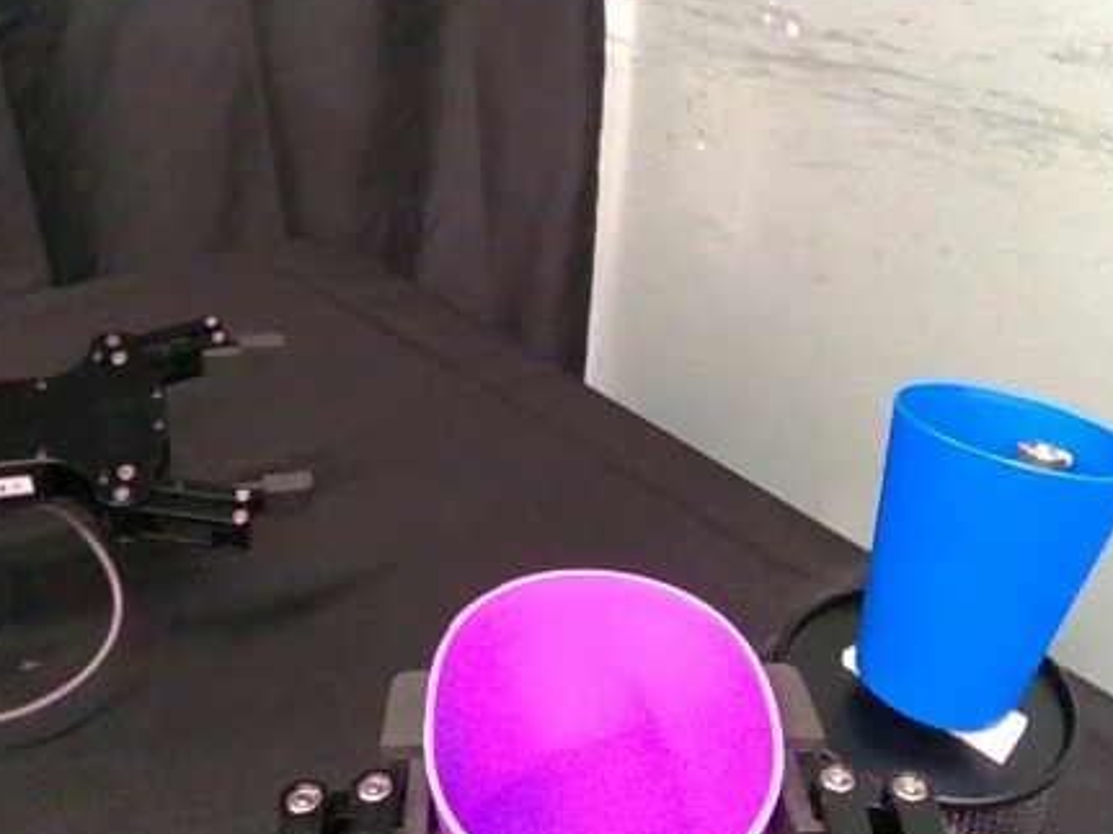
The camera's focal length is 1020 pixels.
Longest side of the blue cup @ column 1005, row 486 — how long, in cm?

9.4

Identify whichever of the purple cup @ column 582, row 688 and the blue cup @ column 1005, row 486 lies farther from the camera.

blue cup

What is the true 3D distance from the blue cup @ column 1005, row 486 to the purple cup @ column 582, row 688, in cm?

13.0

